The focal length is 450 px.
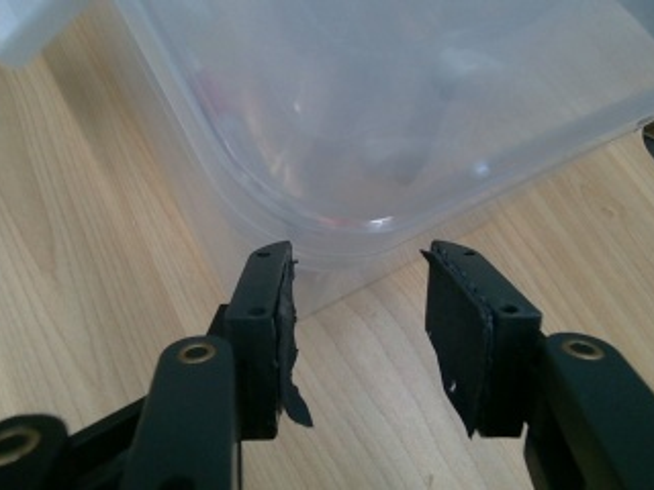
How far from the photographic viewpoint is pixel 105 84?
0.736ft

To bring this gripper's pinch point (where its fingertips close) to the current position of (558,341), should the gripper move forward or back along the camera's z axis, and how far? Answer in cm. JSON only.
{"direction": "back", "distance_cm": 4.2}

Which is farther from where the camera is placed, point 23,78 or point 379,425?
point 23,78

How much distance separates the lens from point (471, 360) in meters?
0.080

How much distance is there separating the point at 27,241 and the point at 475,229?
0.218 metres

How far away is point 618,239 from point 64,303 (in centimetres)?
29.9

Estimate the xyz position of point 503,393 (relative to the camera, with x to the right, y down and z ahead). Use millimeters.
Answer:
(30, 25, 75)

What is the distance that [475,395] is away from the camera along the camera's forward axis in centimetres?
7.8

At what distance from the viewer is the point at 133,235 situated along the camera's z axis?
19.9 cm

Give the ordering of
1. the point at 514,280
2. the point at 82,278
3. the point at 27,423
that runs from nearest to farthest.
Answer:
the point at 27,423
the point at 82,278
the point at 514,280

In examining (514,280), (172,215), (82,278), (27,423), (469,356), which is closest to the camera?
(27,423)

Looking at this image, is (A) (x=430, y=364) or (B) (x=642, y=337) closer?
(A) (x=430, y=364)

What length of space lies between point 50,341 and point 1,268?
3.8 cm

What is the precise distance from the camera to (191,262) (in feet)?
0.657

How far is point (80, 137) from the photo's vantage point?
210 mm

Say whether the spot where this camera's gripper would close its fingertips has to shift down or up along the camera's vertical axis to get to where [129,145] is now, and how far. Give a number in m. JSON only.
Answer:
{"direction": "up", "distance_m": 0.055}

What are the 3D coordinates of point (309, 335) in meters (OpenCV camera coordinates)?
(-0.008, 0.041, 0.201)

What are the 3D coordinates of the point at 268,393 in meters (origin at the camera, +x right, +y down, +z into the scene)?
(-0.010, 0.025, 0.075)

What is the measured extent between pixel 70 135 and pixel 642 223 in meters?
0.331

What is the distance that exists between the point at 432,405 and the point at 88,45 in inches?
9.84

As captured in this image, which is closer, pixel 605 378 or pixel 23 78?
pixel 605 378

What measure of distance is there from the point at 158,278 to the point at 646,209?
0.974 feet

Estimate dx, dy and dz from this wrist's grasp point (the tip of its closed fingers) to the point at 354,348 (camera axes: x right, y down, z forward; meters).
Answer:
(0.005, 0.041, 0.091)

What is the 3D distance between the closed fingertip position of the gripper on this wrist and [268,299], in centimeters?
3.8

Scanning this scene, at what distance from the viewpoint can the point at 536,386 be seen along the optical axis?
72 millimetres

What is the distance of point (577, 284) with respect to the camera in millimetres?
249

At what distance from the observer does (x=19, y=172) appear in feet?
0.646
